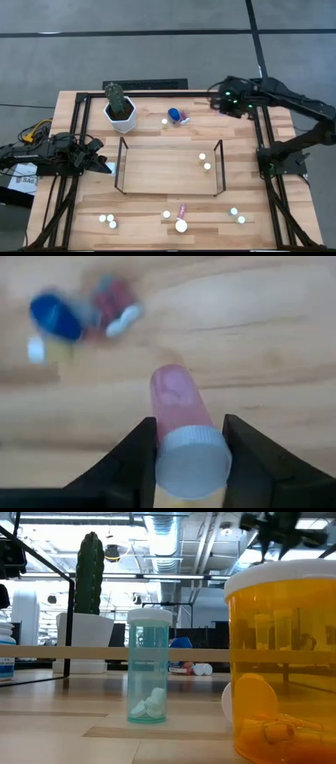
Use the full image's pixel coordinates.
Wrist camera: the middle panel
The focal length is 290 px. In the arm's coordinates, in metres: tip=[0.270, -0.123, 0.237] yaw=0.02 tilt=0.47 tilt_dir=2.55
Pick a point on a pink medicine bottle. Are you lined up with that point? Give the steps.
Pink medicine bottle: pixel (182, 441)
Spot straight below the gripper: (183, 429)
Gap right in the picture ≈ 0.006 m
Gap up in the picture ≈ 0.002 m
Picture right, in the arm's axes = (cos(yaw), sin(yaw)) = (cos(0.02), sin(0.02)) = (1.000, 0.020)
Picture up, in the arm's axes = (-sin(yaw), cos(yaw)) = (-0.020, 1.000)
Move = gap right * picture right + gap up * picture up = 0.006 * (1.000, 0.020) + 0.002 * (-0.020, 1.000) = (0.006, 0.002) m
Goal = tip + move = (0.270, -0.123) + (0.006, 0.002) = (0.276, -0.121) m
Length of the move = sqrt(0.006^2 + 0.002^2) = 0.006 m
Lined up (within 0.02 m)? 0.006 < 0.02, so yes
